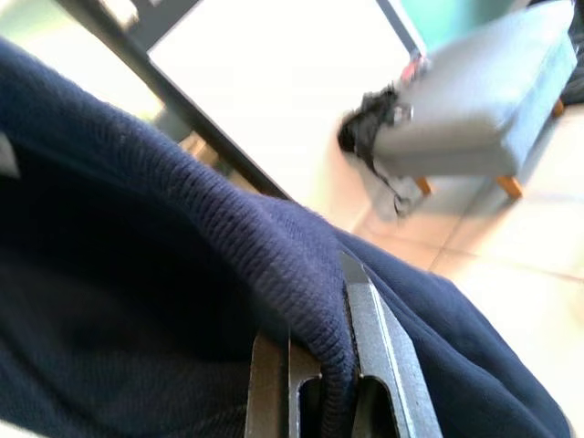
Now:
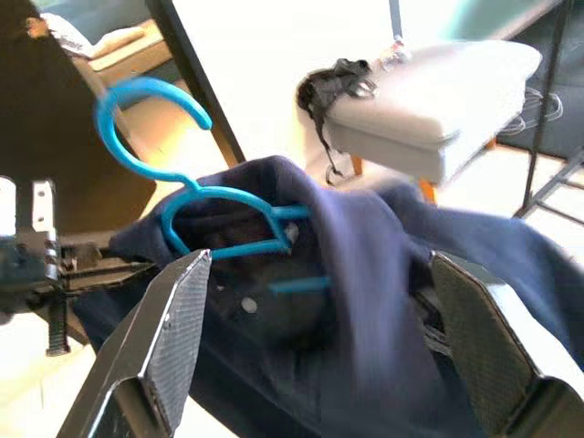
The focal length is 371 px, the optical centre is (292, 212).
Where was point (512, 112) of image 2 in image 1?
[567, 68]
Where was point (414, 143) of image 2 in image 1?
[470, 144]
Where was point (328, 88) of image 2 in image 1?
[366, 125]
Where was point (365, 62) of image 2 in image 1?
[391, 88]
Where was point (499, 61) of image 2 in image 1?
[528, 29]
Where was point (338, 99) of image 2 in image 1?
[379, 131]
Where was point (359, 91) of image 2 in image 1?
[395, 116]
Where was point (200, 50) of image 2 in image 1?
[240, 141]
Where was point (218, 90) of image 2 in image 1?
[267, 168]
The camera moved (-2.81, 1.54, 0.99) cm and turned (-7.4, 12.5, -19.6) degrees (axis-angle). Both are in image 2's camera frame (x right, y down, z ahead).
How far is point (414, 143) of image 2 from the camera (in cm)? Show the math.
In image 1: (470, 144)
Lens distortion: small
Without the rotation = (470, 144) rotated by (7.4, -12.5, 19.6) degrees = (402, 149)
Shift in x = 402 - 414 = -12 px
Pixels from centre = 402 - 292 = 110 px
Depth = (focal length × move right - pixels from centre × move ahead) / shift = (371 × (-2.81) - 110 × 0.99) / (-12) = (-1042.51 - 108.9) / (-12) = -1151.41 / (-12) = 96.0 cm
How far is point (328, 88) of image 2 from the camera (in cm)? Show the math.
In image 1: (366, 125)
Lens distortion: small
Without the rotation = (366, 125) rotated by (7.4, -12.5, 19.6) degrees = (320, 93)
Shift in x = 320 - 328 = -8 px, too small to triangulate
Estimated depth ≈ 111.9 cm
